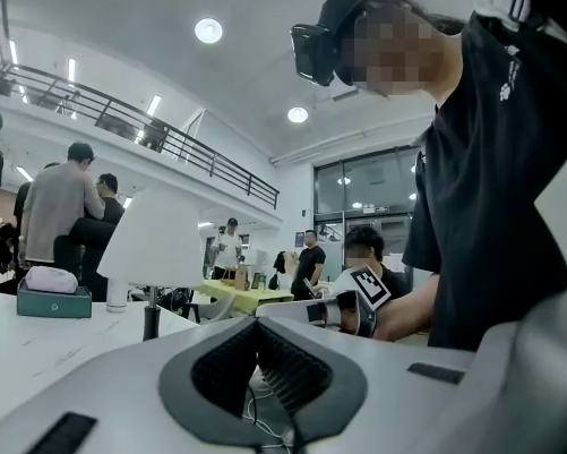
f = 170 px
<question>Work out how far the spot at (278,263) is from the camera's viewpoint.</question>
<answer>476.0 cm</answer>
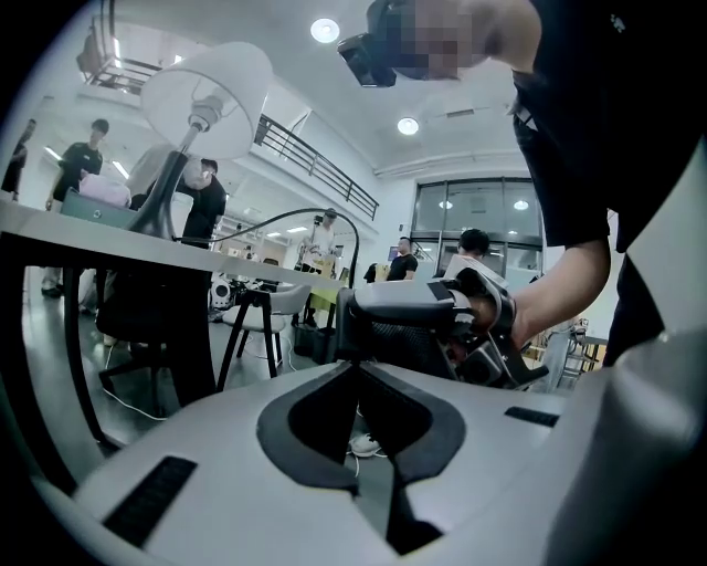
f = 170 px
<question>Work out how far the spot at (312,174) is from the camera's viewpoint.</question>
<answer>324.8 cm</answer>
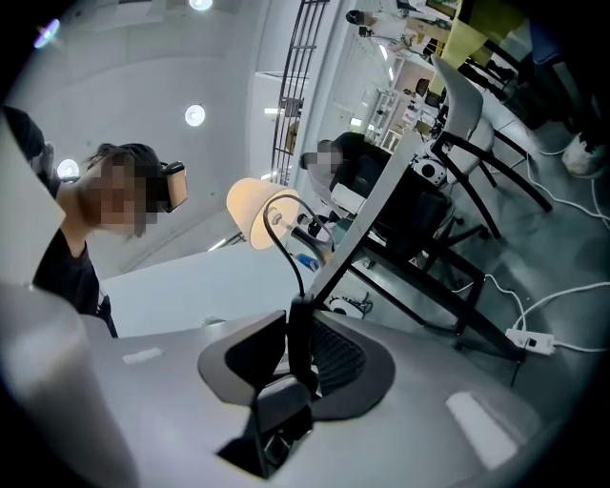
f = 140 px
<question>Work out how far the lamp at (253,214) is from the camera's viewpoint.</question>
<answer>33.2 cm</answer>
